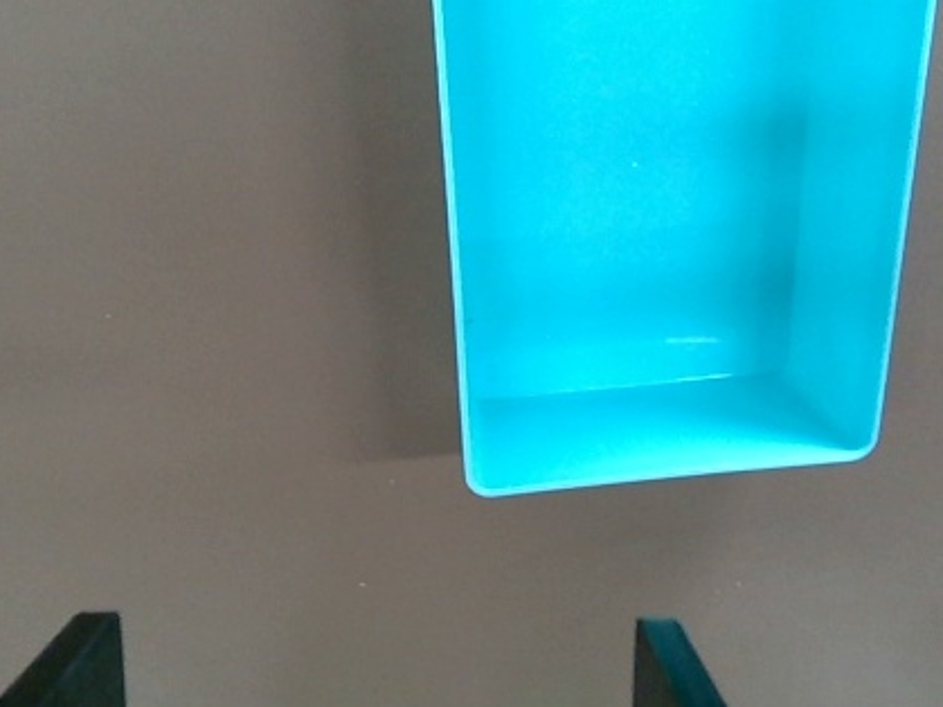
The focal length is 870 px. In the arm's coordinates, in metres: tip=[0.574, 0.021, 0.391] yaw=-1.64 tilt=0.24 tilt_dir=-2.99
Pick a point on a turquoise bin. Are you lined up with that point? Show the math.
Turquoise bin: pixel (687, 41)
Going straight down, the gripper lands at: (384, 201)
Offset right in the image: about 0.181 m
Offset up in the image: about 0.092 m
Image right, in the arm's axes = (cos(yaw), sin(yaw)) = (cos(-1.64), sin(-1.64)) = (-0.069, -0.998)
Image up, in the arm's axes = (-sin(yaw), cos(yaw)) = (0.998, -0.069)
Move = offset right * image right + offset up * image up = 0.181 * (-0.069, -0.998) + 0.092 * (0.998, -0.069) = (0.079, -0.187) m
New position = tip + move = (0.574, 0.021) + (0.079, -0.187) = (0.653, -0.166) m
Distance to move = sqrt(0.079^2 + (-0.187)^2) = 0.203 m
Lined up (within 0.02 m)? 0.203 >= 0.02, so no
